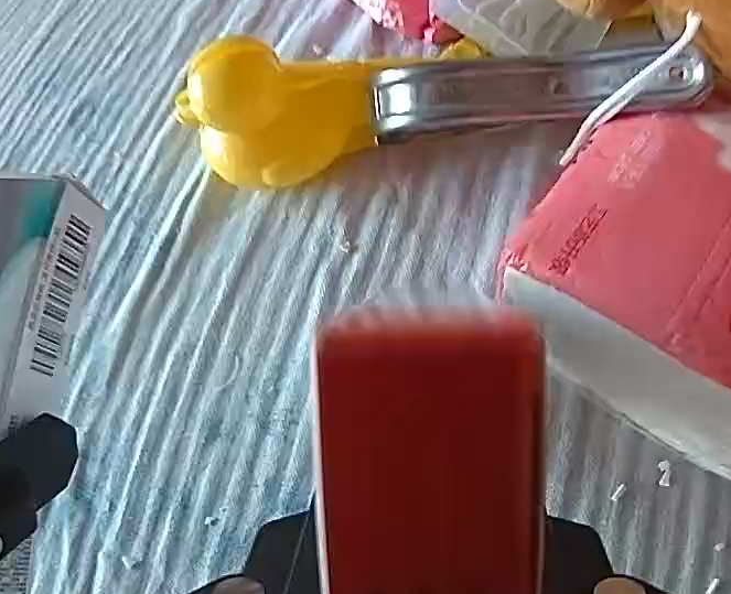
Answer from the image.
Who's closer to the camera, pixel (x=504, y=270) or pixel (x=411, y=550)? Pixel (x=411, y=550) is in front.
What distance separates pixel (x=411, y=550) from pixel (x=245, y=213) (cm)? Roughly 19.5 cm.
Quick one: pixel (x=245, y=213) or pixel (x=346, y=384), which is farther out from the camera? Pixel (x=245, y=213) is the more distant one.
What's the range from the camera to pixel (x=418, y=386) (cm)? The camera is 6.5 cm from pixel (x=418, y=386).
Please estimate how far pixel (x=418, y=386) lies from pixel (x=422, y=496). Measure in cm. Somewhere around 1.1 cm.
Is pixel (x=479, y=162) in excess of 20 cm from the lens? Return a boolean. True
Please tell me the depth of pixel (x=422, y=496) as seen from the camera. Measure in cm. Roughly 6.5 cm from the viewpoint.
